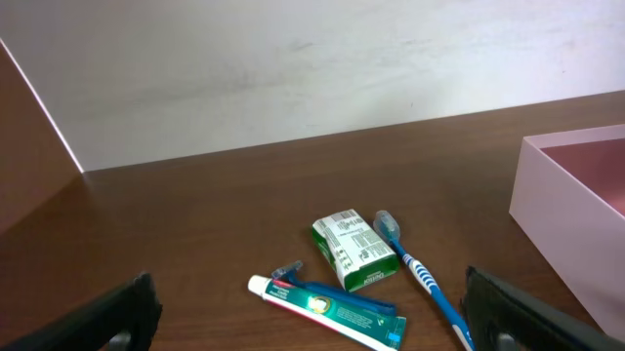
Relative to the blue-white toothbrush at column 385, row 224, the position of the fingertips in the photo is lower.
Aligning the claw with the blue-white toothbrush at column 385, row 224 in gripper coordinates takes 0.078 m to the right and 0.125 m down.
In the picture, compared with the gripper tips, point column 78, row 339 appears lower.
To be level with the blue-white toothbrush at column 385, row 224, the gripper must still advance 0.214 m.
